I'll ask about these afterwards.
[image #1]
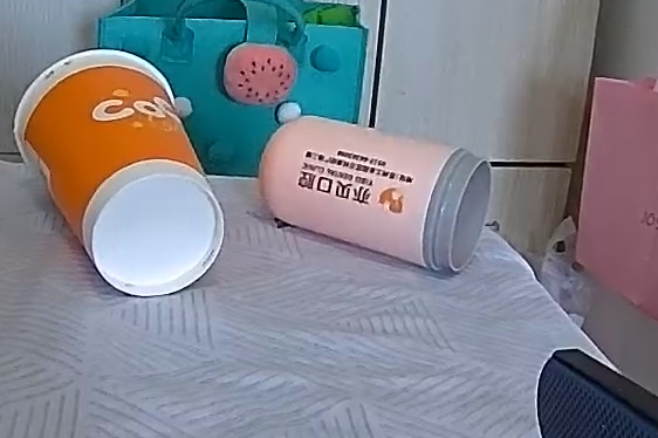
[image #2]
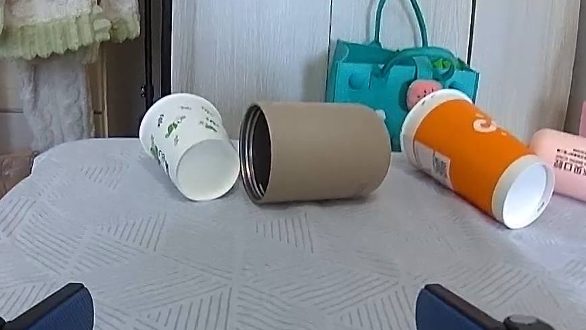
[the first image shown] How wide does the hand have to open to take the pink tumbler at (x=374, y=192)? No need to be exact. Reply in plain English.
2 inches, roughly.

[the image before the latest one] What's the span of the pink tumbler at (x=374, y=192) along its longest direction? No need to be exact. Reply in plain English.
Around 5 inches long.

